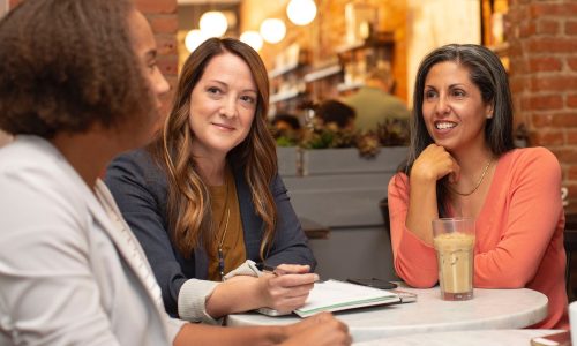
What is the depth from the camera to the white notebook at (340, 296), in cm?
175.1
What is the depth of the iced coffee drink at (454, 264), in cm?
187.1
